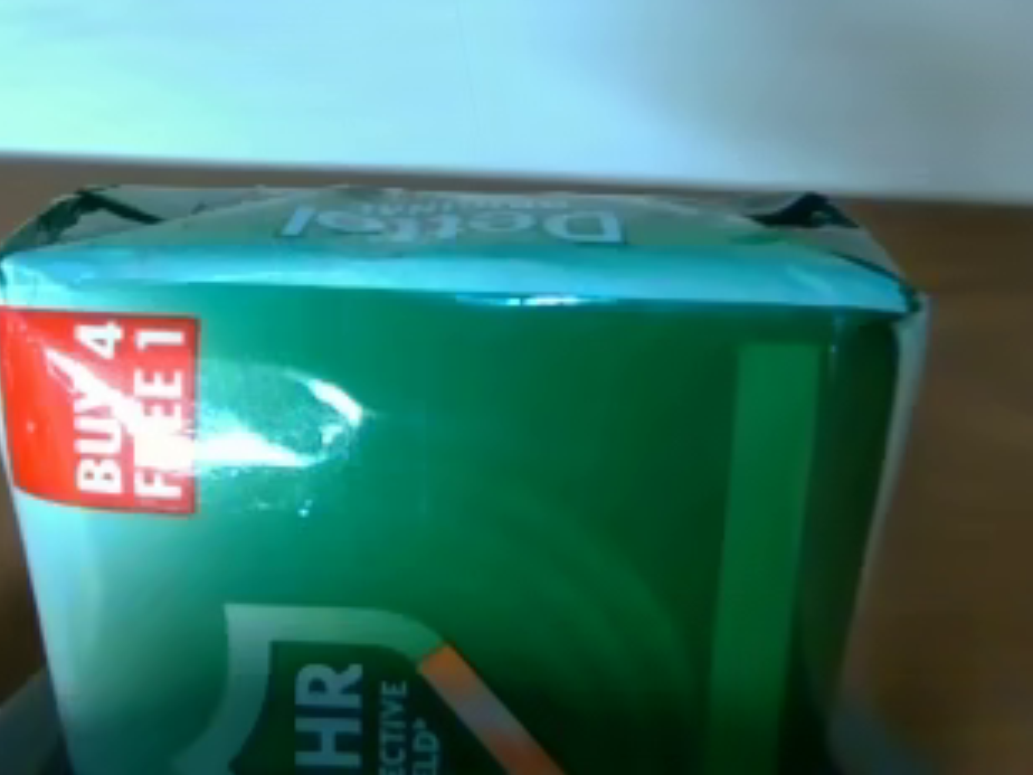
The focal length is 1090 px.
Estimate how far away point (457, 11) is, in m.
0.42
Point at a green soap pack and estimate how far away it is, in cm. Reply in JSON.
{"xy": [451, 444], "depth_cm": 5.7}
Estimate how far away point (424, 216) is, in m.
0.07
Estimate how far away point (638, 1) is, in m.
0.41
